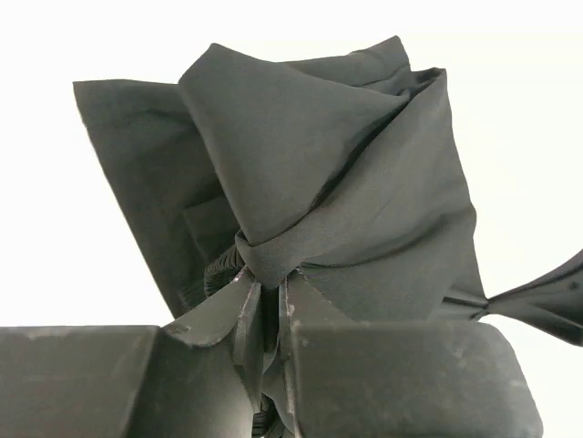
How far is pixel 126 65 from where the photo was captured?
0.685 feet

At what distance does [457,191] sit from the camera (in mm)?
306

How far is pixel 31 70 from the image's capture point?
19.1 cm

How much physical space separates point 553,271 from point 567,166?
16.8cm

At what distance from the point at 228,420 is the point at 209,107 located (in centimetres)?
10.2

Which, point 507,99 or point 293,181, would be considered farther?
point 507,99

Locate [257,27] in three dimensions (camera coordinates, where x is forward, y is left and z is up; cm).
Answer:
(23.8, 1.8, 13.2)

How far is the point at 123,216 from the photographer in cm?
22.1

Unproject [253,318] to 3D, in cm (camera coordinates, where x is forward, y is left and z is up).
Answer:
(9.2, 0.8, -2.4)

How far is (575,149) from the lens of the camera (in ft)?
1.371

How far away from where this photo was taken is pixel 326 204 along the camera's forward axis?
15.8cm

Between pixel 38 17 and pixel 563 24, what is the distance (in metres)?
0.474

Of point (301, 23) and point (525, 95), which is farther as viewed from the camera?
point (525, 95)

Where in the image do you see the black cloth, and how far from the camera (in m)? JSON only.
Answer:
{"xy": [301, 182], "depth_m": 0.151}

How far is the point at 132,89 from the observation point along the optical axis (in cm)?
19.1

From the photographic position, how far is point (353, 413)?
2.9cm

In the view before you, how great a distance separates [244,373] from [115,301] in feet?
0.586

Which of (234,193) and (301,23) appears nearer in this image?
(234,193)
